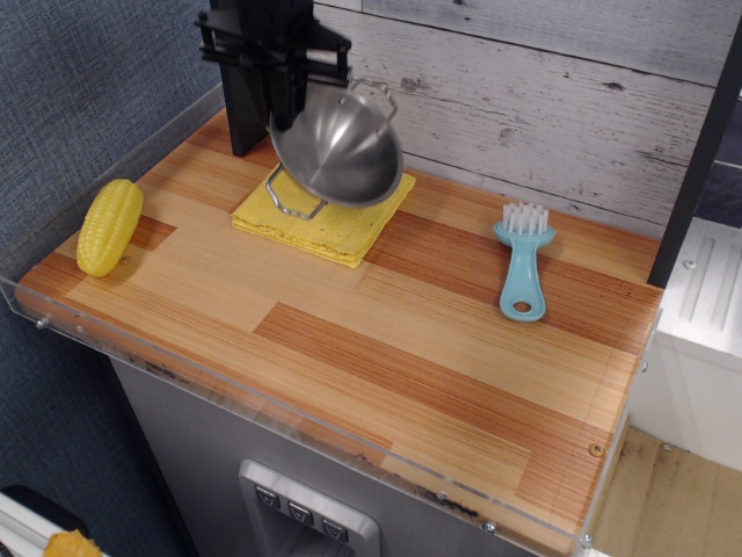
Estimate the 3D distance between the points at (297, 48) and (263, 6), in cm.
3.0
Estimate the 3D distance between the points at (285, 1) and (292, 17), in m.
0.015
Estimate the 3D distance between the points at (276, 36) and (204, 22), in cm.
5.4
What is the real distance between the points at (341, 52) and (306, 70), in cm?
3.0
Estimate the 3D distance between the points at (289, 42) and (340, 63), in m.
0.033
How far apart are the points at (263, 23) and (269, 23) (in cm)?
0.4
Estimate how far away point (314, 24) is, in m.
0.432
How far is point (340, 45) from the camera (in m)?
0.417
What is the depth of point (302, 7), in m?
0.432
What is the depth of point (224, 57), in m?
0.453
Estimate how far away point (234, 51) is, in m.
0.449
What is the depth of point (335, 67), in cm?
43.2
